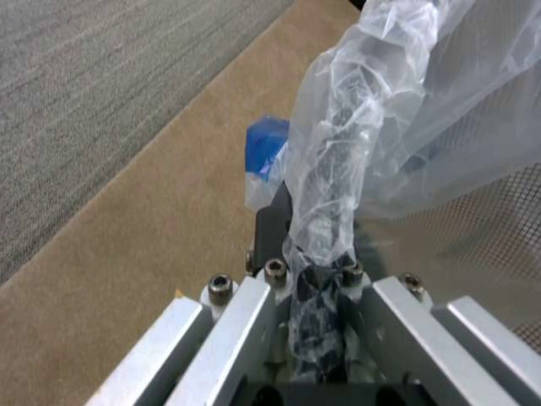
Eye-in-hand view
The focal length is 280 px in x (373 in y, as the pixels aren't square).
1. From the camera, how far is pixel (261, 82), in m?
about 0.785 metres
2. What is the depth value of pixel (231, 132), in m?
about 0.664 metres
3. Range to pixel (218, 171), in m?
about 0.602 metres
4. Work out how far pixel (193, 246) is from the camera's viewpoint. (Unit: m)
about 0.511 metres
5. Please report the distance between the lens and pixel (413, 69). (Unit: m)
about 0.112 metres
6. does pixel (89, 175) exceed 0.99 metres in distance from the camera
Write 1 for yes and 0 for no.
0
